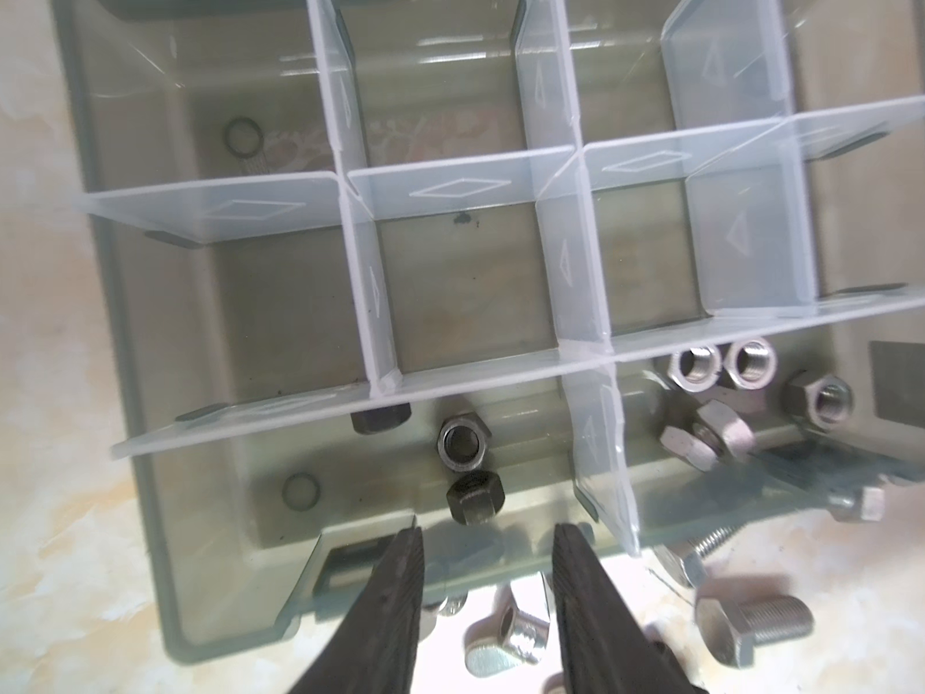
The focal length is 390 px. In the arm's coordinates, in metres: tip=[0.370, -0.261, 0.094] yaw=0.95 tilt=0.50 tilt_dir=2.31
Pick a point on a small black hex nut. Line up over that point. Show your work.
Small black hex nut: at (476, 495)
Spot straight below the gripper: (464, 471)
Error right in the image ≈ 0.004 m
Error up in the image ≈ -0.007 m
Image right, in the arm's axes = (cos(yaw), sin(yaw)) = (cos(0.95), sin(0.95)) = (0.582, 0.813)
Image up, in the arm's axes = (-sin(yaw), cos(yaw)) = (-0.813, 0.582)
Move = error right × image right + error up × image up = 0.004 × (0.582, 0.813) + (-0.007) × (-0.813, 0.582) = (0.008, -0.001) m
Goal = tip + move = (0.370, -0.261) + (0.008, -0.001) = (0.378, -0.262) m
Distance to move = √(0.008² + (-0.001)²) = 0.008 m
Lined up before the move (within 0.02 m)? 0.008 < 0.02, so yes
